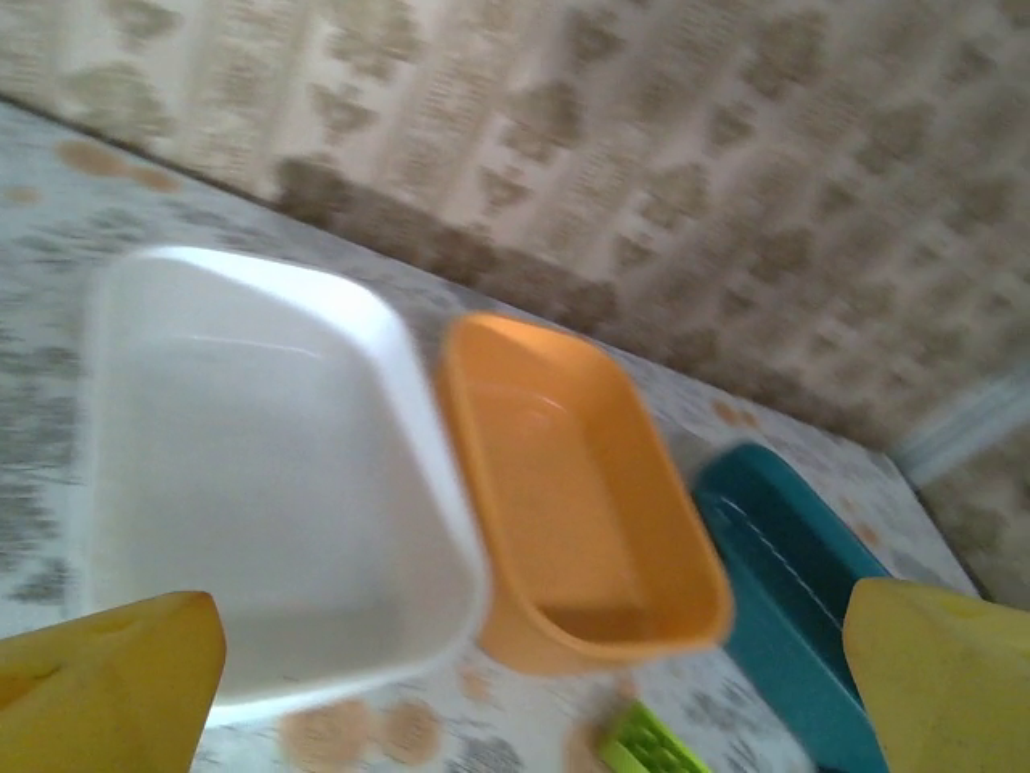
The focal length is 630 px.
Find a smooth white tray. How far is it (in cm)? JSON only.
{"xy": [269, 466], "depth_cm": 34.7}
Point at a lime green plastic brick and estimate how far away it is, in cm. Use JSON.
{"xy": [638, 744], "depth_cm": 34.0}
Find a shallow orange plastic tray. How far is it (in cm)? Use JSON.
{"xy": [609, 578], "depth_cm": 42.5}
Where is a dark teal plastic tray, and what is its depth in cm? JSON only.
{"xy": [795, 562], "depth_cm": 54.0}
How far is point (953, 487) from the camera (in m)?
0.837
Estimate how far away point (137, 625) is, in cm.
7.9
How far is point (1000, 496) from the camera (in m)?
0.785
